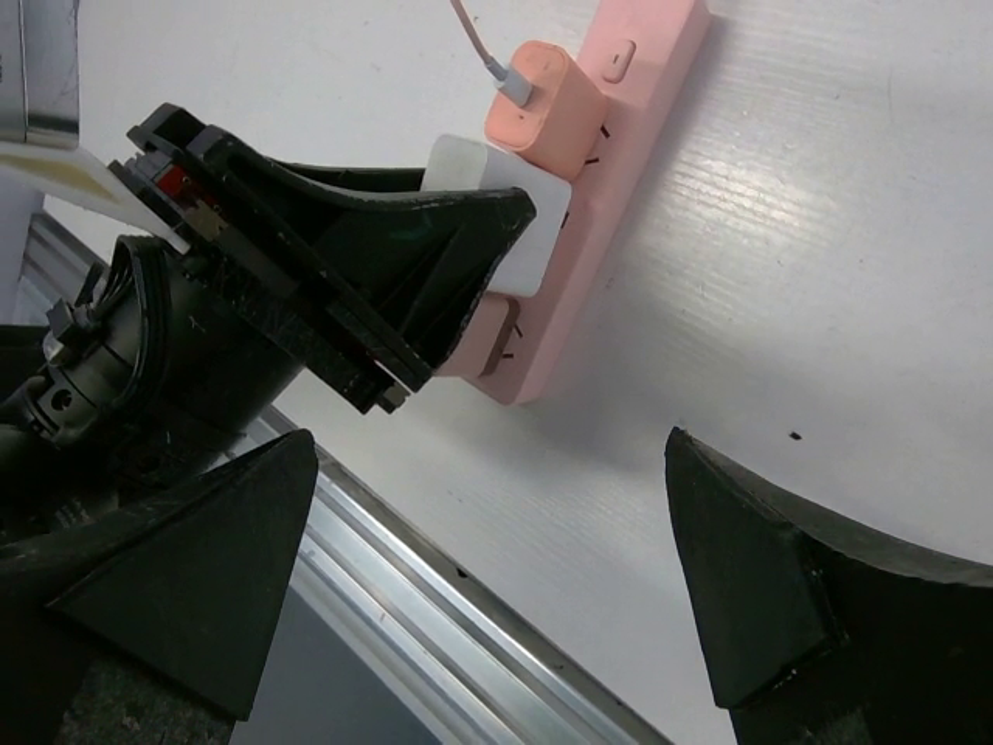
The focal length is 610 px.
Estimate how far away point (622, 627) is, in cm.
29.6
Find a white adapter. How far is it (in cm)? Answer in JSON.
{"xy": [463, 163], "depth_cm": 23.3}
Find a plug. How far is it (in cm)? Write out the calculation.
Location: (553, 131)
Edges: (524, 158), (573, 61)
Apparent size = sqrt((573 - 524)^2 + (158 - 61)^2) = 109 px
Physical size ≈ 4.0 cm
Depth = focal length * physical size / apparent size = 610 * 4.0 / 109 = 22.4 cm
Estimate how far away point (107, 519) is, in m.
0.09
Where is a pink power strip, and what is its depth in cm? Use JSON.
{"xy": [643, 42], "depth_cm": 25.9}
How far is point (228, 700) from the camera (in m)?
0.10
